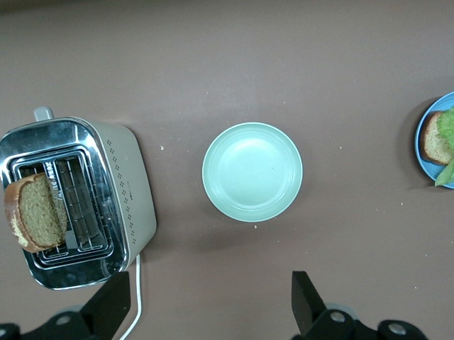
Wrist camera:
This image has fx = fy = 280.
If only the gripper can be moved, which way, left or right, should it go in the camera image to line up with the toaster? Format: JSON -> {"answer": "left"}
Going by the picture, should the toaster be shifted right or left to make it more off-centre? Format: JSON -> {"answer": "left"}
